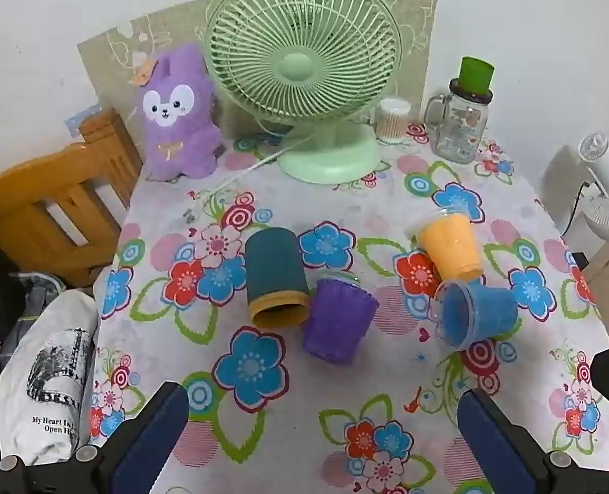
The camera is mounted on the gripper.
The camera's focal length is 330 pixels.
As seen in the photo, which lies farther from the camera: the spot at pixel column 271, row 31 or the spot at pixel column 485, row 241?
the spot at pixel column 485, row 241
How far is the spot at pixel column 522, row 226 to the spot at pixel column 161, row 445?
54 cm
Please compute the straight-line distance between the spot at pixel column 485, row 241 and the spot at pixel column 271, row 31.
39 cm
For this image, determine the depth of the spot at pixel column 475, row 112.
44 cm
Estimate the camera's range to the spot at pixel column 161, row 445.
8 cm
